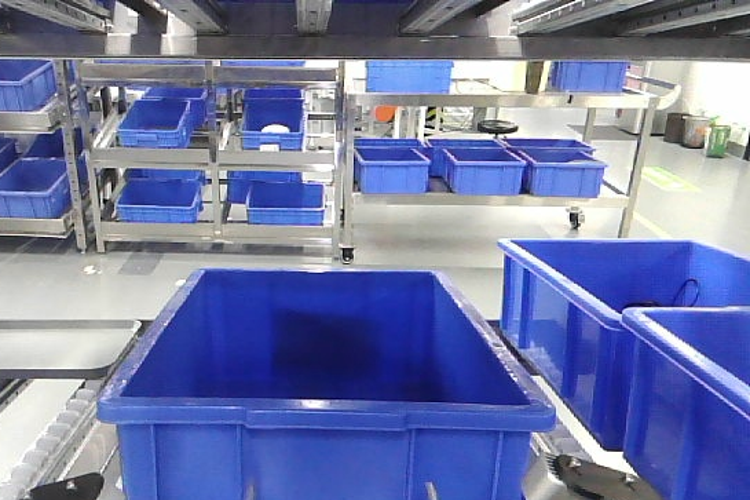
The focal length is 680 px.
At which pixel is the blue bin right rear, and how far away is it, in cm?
(567, 324), 90.4 cm
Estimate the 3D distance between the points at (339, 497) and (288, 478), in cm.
4.5
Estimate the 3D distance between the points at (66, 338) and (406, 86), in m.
2.574
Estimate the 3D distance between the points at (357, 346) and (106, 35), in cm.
59.4
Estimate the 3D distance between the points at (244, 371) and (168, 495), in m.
0.448
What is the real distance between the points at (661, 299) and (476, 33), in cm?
57.2
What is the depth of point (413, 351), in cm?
97.8
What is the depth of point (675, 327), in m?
0.729
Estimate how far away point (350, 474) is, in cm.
54.4
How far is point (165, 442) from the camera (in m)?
0.534
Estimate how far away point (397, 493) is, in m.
0.549
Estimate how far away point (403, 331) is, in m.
0.971
